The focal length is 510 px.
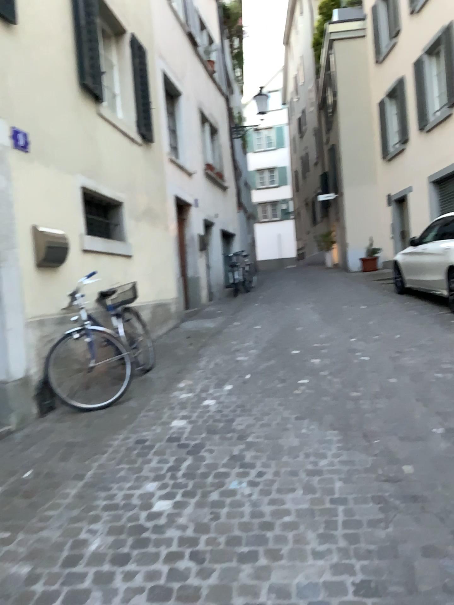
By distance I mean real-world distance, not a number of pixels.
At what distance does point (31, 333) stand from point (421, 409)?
2.93 meters

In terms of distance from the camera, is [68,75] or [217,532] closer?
[217,532]

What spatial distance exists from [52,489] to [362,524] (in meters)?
1.64

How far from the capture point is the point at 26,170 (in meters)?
3.95

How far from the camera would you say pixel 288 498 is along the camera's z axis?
8.09 feet

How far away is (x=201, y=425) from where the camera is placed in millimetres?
3504

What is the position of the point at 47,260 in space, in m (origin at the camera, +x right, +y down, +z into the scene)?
(-1.44, -0.29, 4.08)

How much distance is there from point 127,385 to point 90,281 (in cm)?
99

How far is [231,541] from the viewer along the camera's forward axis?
2164 millimetres

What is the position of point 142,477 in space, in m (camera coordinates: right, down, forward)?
(-0.47, 1.01, 2.81)

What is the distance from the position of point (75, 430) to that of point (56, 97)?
287cm

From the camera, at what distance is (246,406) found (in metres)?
3.82

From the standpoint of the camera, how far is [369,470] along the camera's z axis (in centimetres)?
269

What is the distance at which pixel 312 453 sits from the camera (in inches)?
116

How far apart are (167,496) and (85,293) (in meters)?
2.32

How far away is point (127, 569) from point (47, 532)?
54 centimetres

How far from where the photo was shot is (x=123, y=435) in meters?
3.43

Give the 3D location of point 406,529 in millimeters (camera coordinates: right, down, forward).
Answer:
(773, 999, 2168)

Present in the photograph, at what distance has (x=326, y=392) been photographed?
403 centimetres
